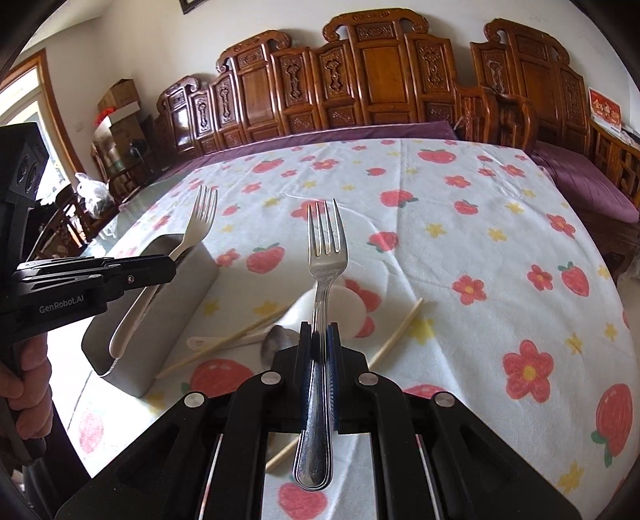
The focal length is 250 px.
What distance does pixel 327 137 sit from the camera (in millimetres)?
976

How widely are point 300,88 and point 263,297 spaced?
124.2 centimetres

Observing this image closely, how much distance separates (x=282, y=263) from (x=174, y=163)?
6.227 feet

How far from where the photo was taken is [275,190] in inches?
16.99

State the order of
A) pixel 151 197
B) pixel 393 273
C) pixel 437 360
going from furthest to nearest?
pixel 151 197
pixel 393 273
pixel 437 360

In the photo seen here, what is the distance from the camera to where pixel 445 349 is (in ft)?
0.559

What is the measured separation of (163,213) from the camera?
0.526 meters

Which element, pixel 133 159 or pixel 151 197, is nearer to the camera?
pixel 151 197

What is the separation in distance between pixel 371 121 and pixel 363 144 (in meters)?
0.675

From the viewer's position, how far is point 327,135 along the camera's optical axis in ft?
3.305

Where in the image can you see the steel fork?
(326, 239)

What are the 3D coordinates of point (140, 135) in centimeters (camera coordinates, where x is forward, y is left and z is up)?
(140.1, 146.8, 110.4)

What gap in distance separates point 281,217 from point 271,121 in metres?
1.137

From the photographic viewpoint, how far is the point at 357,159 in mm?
454

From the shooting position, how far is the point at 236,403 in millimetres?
64

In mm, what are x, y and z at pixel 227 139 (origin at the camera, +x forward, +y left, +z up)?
(1332, 582, 830)

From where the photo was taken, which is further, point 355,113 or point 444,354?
point 355,113

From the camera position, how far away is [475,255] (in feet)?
0.740
